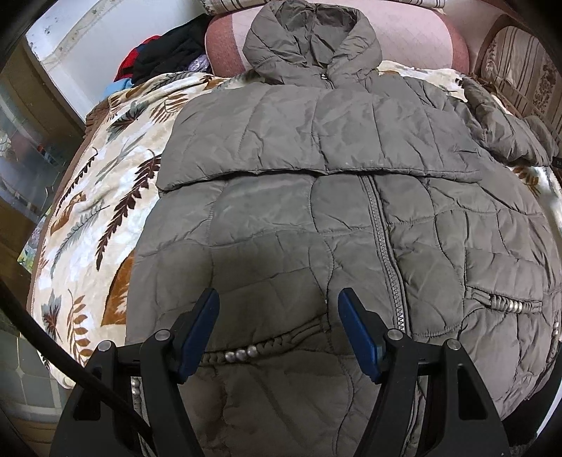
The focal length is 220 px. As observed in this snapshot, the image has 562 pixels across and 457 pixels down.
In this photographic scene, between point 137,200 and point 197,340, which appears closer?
point 197,340

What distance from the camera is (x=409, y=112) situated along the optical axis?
0.202 meters

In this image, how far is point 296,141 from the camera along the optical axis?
0.198 metres

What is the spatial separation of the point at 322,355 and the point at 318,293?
0.145ft

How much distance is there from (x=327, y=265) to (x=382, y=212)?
7.2 centimetres

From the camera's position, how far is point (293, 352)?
0.437 ft

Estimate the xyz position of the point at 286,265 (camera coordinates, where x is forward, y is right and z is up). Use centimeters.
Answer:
(16.3, 0.5, -2.3)

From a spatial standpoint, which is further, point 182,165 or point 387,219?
point 182,165

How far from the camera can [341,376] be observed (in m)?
0.117

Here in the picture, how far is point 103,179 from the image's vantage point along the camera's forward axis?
1.108ft

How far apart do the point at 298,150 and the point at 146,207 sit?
0.231 m

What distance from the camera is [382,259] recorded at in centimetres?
15.6

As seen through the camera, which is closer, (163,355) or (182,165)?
(163,355)

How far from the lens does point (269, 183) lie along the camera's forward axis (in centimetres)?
20.8

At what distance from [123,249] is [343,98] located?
359 mm

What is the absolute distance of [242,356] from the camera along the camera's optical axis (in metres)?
0.138

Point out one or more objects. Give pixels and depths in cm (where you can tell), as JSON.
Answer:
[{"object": "leaf-patterned blanket", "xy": [105, 197], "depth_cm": 30.8}, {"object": "zipper", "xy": [386, 253], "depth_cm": 15.8}, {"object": "pink cushion", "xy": [415, 39]}, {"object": "grey-olive quilted hooded jacket", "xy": [316, 218], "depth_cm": 18.3}]

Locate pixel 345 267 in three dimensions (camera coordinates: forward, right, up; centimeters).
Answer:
(15.6, 4.9, -2.4)
